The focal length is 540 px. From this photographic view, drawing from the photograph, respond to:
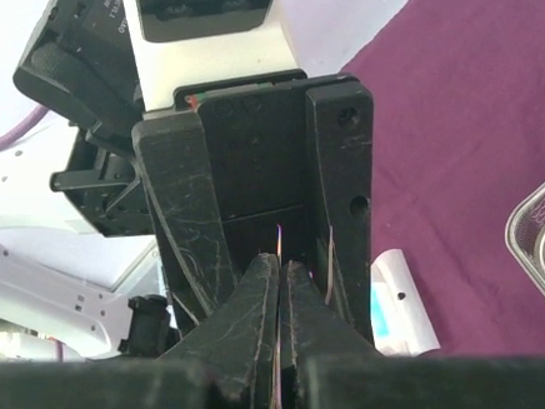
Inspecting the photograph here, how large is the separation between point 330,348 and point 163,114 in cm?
11.6

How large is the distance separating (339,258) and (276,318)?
0.088 m

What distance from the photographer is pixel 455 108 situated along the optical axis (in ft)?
1.804

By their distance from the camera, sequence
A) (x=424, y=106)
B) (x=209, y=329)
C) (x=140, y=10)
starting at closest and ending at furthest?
1. (x=209, y=329)
2. (x=140, y=10)
3. (x=424, y=106)

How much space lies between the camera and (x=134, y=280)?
932mm

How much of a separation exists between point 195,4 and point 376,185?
0.444m

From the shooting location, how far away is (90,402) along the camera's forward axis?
0.033 meters

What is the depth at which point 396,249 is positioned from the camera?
0.527 metres

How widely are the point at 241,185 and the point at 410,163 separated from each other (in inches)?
15.83

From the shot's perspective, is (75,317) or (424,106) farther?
(424,106)

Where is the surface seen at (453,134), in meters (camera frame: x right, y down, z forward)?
(0.181, -0.070, 0.536)

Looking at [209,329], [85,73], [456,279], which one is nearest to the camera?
[209,329]

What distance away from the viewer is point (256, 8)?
17.8 centimetres

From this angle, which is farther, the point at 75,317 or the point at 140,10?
the point at 75,317

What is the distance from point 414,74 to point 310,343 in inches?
22.93

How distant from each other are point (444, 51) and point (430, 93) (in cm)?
5.3

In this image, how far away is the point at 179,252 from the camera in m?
0.180

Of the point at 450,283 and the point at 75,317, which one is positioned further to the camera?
the point at 75,317

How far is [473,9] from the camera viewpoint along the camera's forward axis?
59.1 cm

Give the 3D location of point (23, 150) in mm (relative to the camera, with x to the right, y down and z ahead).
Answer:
(-152, -33, 335)

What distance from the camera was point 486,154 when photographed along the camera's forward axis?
1.622 ft

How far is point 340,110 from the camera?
0.603 ft

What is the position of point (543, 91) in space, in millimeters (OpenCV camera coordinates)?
(244, -101, 477)
